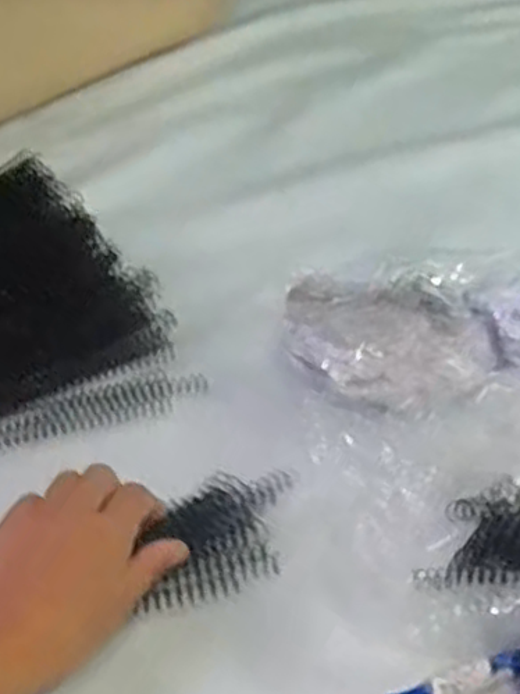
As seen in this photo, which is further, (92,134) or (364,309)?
(92,134)

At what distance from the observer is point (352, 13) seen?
3.743 ft

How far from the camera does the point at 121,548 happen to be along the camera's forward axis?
0.44 m

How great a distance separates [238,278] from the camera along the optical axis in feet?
2.51

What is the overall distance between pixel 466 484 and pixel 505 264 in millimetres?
166

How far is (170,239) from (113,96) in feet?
0.85

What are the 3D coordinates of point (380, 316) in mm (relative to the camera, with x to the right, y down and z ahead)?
(76, -17, 590)

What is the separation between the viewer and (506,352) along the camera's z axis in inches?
23.14

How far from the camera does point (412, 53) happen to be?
106.3 cm

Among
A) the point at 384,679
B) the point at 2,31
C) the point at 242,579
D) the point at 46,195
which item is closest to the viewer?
the point at 384,679

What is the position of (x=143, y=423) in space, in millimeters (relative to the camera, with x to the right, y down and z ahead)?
(-78, 51, 587)

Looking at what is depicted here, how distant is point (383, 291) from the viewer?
2.030 ft

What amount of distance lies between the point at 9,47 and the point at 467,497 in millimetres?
631

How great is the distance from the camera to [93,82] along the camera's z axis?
3.179ft

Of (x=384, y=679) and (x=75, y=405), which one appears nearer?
(x=384, y=679)

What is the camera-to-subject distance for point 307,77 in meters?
1.01

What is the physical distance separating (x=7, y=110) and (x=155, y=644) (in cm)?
62.6

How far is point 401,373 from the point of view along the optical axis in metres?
0.57

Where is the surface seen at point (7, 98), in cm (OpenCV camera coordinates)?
(-25.0, -24.3, 89.4)

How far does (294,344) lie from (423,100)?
50.8cm

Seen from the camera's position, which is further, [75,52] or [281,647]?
[75,52]

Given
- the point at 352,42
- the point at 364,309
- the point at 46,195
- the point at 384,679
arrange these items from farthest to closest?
1. the point at 352,42
2. the point at 46,195
3. the point at 364,309
4. the point at 384,679

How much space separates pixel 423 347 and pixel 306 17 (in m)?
0.67
